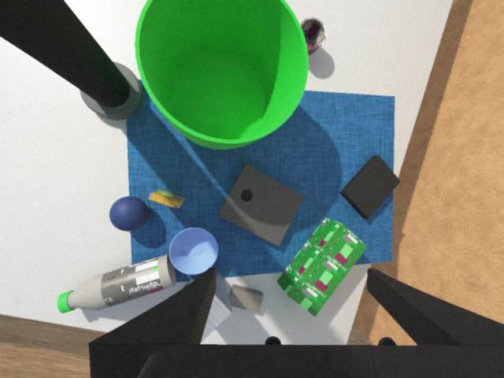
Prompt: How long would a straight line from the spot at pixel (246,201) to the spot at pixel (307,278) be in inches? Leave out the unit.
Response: 6.9

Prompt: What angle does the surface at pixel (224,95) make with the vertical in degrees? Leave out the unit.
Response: 90

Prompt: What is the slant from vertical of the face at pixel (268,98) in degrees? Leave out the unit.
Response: 9

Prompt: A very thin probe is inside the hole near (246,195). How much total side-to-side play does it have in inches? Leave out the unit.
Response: 0.9

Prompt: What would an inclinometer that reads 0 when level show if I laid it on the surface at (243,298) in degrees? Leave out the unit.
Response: 0

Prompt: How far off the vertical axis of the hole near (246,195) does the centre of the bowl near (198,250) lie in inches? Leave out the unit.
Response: 5.1

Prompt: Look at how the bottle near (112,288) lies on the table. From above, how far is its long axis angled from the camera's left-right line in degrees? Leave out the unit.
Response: 14

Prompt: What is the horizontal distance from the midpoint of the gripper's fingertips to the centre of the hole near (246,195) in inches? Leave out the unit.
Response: 1.5

